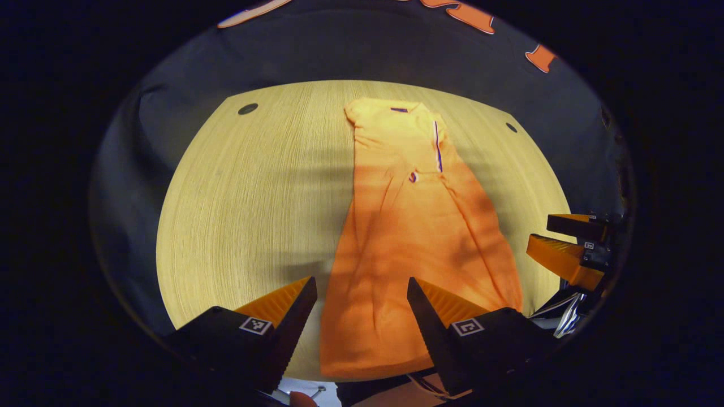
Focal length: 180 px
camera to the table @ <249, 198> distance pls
9.4 inches
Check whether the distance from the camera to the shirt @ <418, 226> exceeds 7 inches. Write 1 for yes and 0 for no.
1
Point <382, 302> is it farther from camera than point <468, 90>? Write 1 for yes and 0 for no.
0
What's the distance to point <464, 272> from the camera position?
8.3 inches
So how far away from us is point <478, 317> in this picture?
2.6 inches
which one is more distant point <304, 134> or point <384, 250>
point <304, 134>
